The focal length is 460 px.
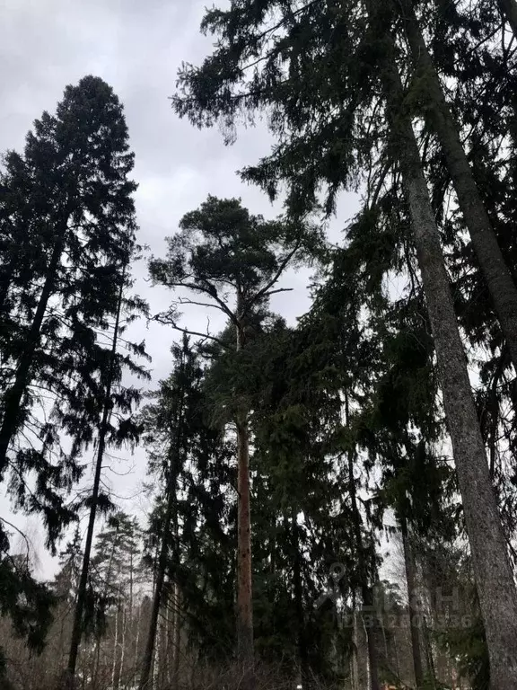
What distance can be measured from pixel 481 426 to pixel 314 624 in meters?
9.48

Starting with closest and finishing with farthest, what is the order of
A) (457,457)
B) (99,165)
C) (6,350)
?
(457,457), (6,350), (99,165)

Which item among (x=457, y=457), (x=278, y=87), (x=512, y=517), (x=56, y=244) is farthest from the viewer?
(x=56, y=244)

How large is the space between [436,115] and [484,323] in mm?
3027

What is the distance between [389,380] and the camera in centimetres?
604

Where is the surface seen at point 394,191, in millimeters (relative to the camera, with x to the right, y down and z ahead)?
(2193, -2469, 7352)

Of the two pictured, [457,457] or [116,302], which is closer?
[457,457]

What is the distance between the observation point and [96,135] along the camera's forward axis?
523 inches

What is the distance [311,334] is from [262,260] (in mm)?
6275

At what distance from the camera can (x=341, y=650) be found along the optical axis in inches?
496

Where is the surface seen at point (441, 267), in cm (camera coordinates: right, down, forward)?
(232, -99, 579)

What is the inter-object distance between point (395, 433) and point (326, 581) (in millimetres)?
8820

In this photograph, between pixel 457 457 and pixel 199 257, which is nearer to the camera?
pixel 457 457

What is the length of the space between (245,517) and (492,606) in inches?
280

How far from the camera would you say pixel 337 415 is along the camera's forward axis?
6070mm

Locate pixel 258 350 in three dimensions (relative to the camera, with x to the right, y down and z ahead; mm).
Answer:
(-8, 99, 7754)

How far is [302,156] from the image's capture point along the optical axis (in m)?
7.33

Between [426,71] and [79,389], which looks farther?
[79,389]

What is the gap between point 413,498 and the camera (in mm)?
5734

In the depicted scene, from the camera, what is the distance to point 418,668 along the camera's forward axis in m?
15.4

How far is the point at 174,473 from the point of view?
46.7ft

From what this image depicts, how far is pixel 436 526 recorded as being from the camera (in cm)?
593

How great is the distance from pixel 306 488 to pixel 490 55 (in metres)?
7.37
